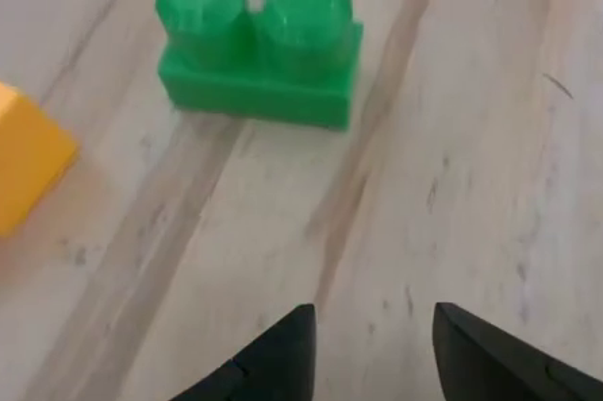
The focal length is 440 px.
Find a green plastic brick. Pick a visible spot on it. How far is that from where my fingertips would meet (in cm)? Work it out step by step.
Where the fingertips would meet: pixel (373, 319), depth ≈ 10.9 cm
Green plastic brick: pixel (264, 62), depth ≈ 13.7 cm
Ahead = object depth − fingertip depth = 13.7 − 10.9 = 2.8 cm
Right of the fingertips ≈ -3.1 cm
Down from the fingertips ≈ -7.6 cm
Straight-line distance = √(ahead² + right² + down²) = √(2.8² + (-3.1)² + (-7.6)²) = 8.7 cm
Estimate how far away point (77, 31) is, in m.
0.168
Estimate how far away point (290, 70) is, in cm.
13.3
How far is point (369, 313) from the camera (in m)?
0.132
